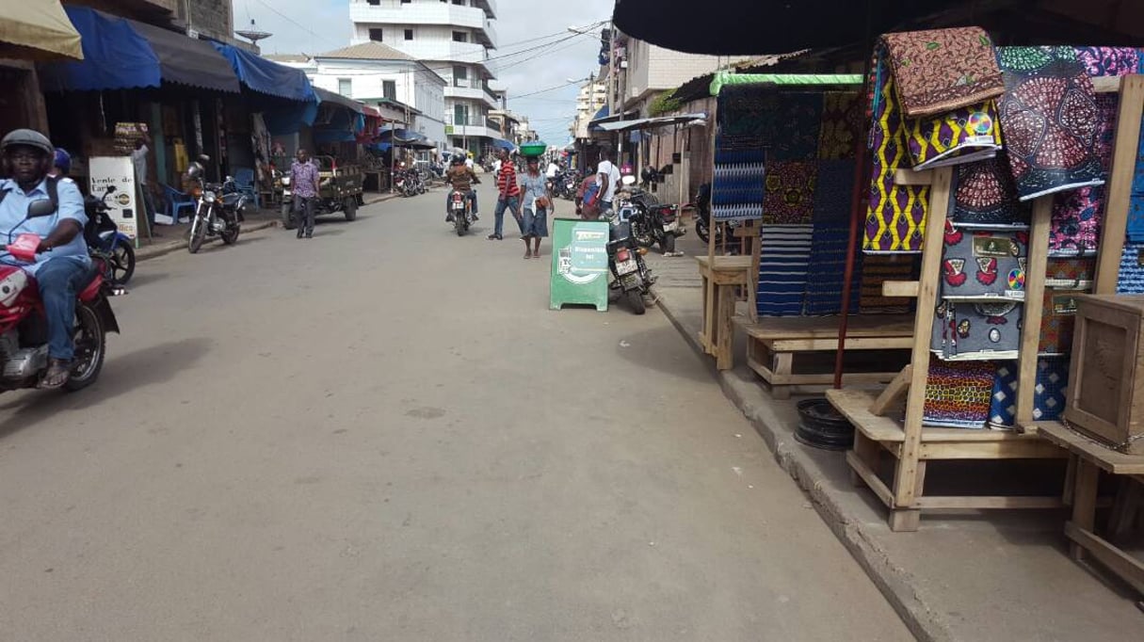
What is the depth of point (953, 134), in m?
3.055
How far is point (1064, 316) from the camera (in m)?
3.338
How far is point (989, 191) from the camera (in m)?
3.252
